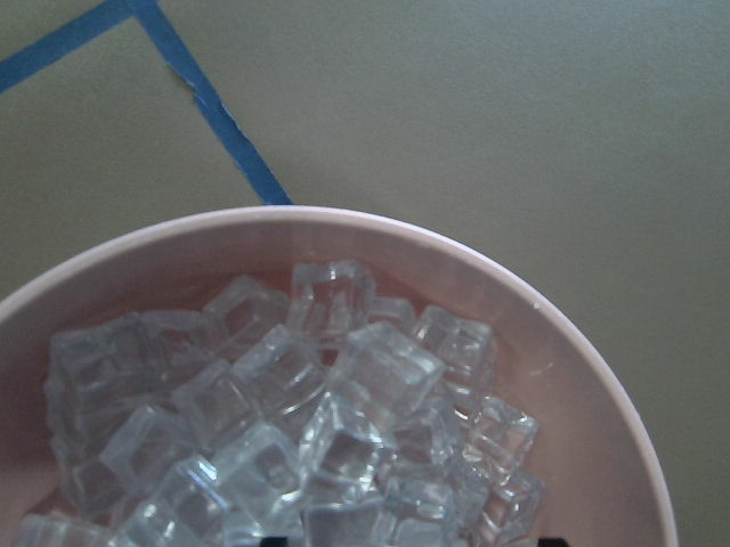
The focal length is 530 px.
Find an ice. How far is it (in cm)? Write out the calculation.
Location: (386, 375)
Edge pixels: (345, 345), (420, 403)
Span in pixels = sqrt((420 - 345)**2 + (403 - 345)**2) = 95 px
Real span ~ 2.8 cm
Depth = focal length * real span / span in pixels = 530 * 2.8 / 95 = 15.6 cm
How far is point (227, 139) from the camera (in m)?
0.22
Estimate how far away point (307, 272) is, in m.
0.17
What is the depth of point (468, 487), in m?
0.17
